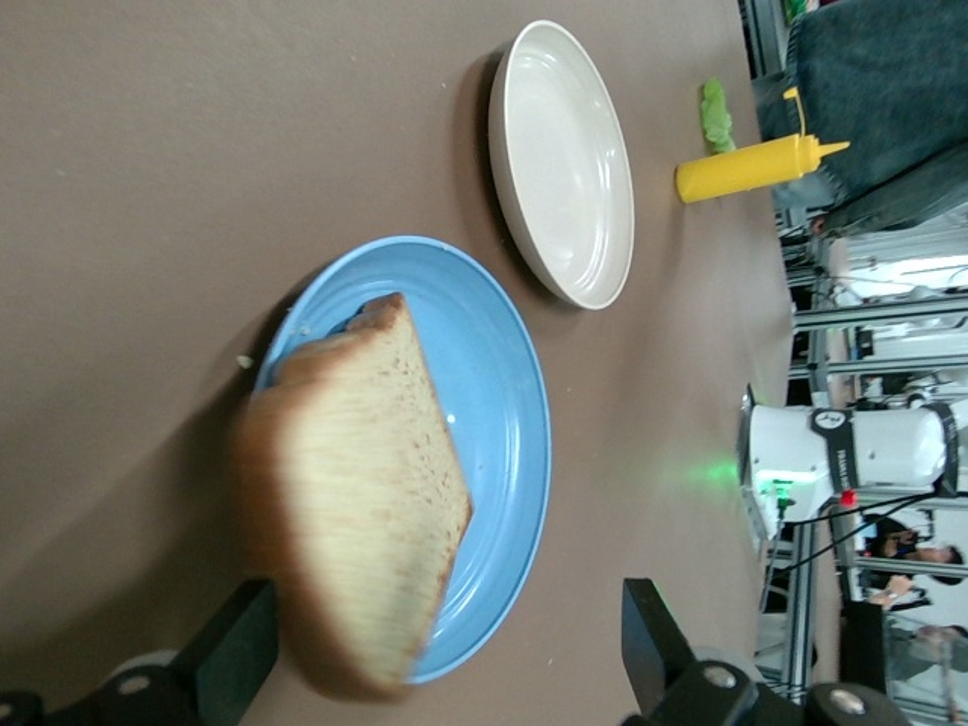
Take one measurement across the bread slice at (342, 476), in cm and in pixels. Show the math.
Actual size ≈ 12.3 cm
Endpoints: (300, 348), (408, 674)
Size in the image = √((408 − 300)² + (674 − 348)²) = 343 px
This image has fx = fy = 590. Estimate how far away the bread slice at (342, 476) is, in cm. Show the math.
Depth = focal length × actual size / size in the image = 590 × 12.3 / 343 = 21.2 cm
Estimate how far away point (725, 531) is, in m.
0.802
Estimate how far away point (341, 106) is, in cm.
27.6
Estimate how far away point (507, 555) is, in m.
0.328
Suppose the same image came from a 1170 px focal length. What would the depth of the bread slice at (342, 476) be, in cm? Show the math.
Depth = focal length × actual size / size in the image = 1170 × 12.3 / 343 = 42.0 cm
